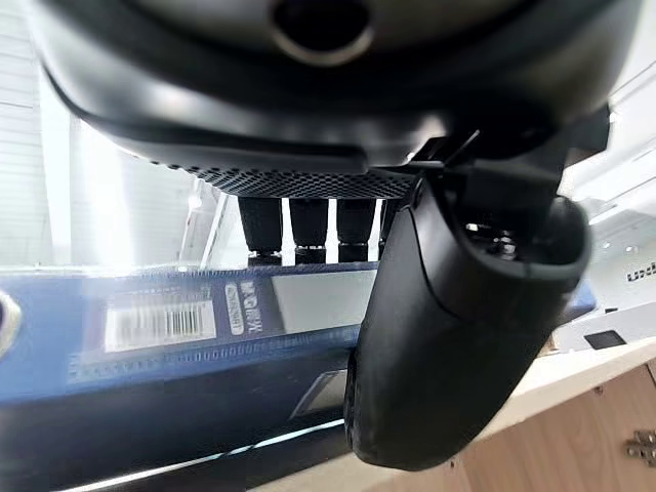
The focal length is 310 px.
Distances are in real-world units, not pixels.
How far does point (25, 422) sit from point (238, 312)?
4.8 cm

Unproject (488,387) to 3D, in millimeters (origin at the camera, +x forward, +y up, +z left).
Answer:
(62, -26, -29)

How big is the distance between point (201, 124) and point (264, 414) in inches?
3.20

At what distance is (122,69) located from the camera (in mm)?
46

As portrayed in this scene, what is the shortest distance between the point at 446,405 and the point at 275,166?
0.200 feet

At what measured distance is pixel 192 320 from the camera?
0.264 ft

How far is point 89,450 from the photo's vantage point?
0.270 ft

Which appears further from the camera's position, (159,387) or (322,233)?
(322,233)

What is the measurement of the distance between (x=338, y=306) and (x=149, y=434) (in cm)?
6.1

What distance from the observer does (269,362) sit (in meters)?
0.077

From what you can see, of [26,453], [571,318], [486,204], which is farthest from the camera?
[571,318]

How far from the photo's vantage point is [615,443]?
1.380 ft

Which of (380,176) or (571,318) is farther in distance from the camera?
(571,318)

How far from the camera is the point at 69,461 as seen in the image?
8.4 cm

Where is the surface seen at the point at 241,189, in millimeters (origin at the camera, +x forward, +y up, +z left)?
(88, 20, 29)

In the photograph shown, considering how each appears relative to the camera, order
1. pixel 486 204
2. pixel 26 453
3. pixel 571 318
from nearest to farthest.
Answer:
pixel 486 204 → pixel 26 453 → pixel 571 318

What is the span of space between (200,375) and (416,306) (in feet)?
0.169

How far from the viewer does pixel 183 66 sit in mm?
45

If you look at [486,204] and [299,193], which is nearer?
[486,204]

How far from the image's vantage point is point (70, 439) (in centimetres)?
7.5

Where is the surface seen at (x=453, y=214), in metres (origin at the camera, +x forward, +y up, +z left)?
(0.052, 0.007, -0.019)

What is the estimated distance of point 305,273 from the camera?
100 millimetres

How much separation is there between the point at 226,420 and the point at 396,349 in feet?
0.195
